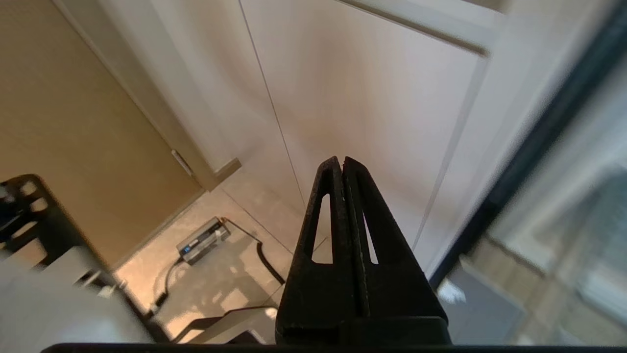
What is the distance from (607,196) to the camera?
358 mm

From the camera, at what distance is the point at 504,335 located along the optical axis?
0.69 meters

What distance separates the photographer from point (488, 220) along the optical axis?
0.51 m
